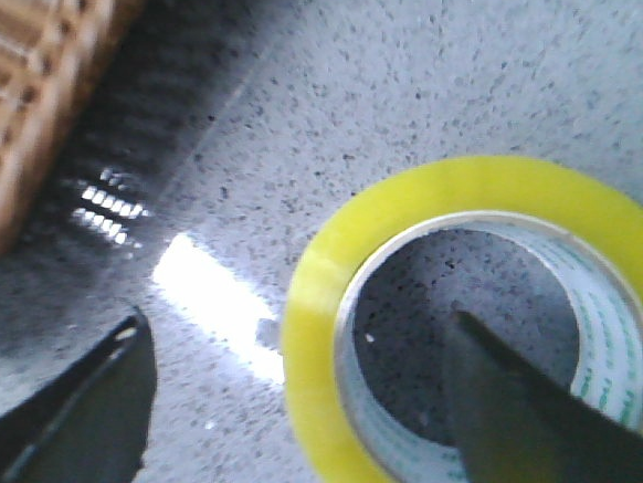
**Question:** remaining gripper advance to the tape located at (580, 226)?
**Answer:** 3.2 centimeters

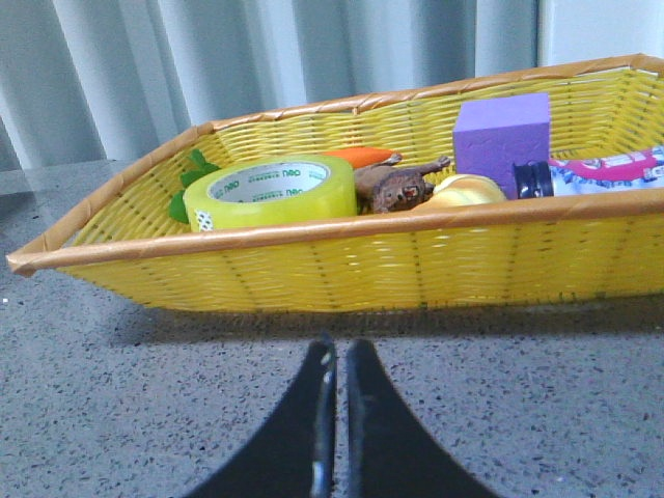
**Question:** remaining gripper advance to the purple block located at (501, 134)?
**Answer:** 23.6 centimeters

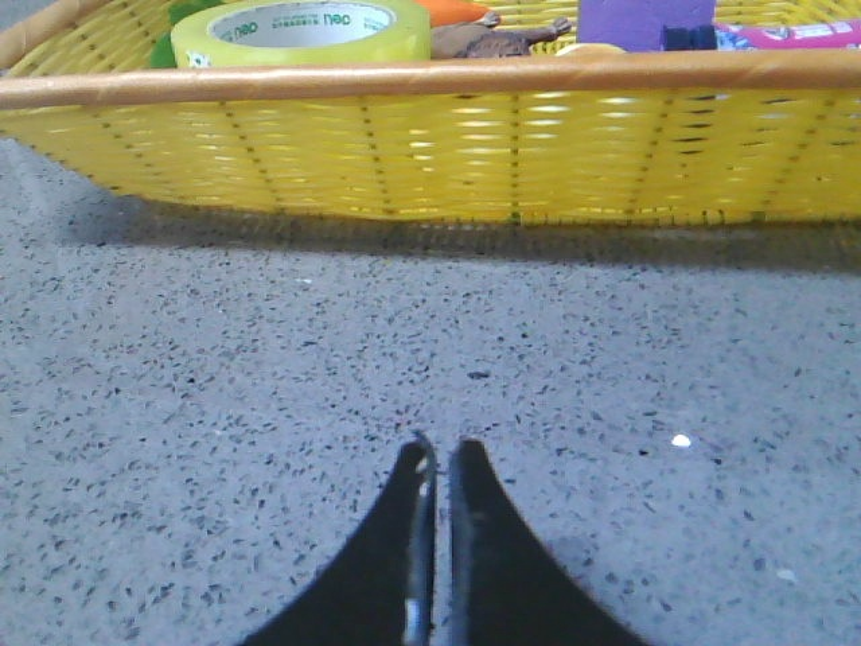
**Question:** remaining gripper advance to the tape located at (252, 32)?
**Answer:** 24.3 centimeters

